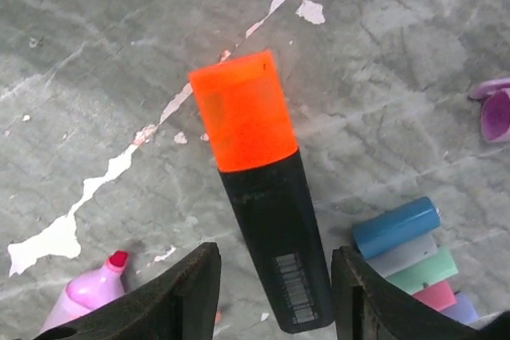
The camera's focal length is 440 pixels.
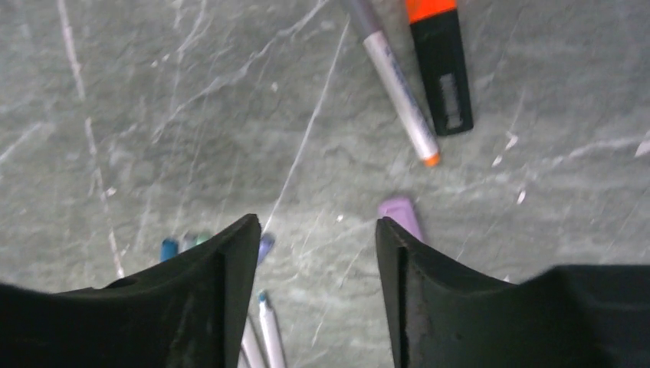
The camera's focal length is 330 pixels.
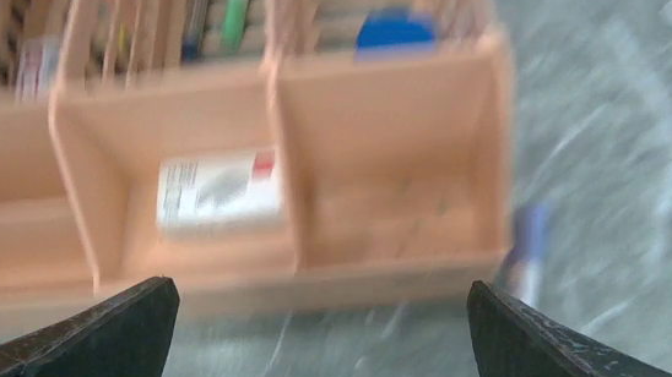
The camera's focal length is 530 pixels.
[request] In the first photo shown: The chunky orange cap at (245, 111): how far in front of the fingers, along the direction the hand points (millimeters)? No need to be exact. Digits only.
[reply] 22
